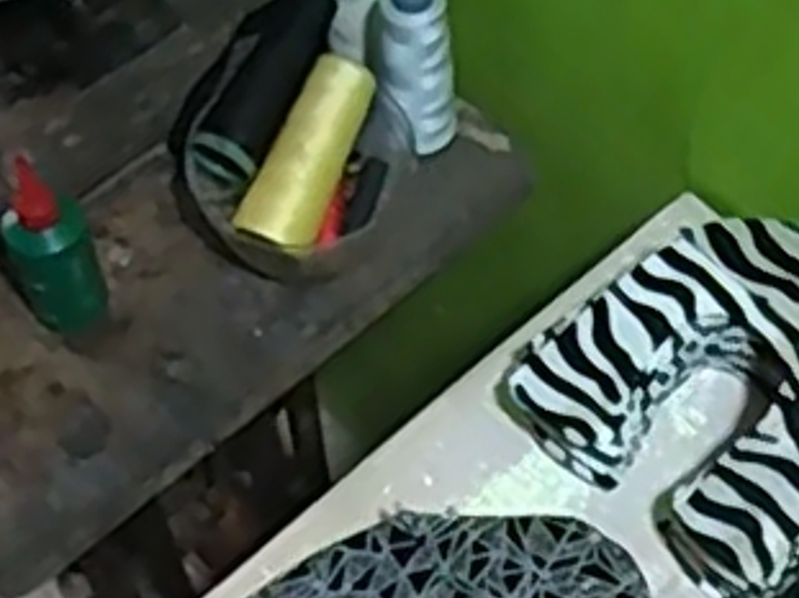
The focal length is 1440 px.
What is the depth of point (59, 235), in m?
0.745
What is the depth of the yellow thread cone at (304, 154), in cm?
78.6
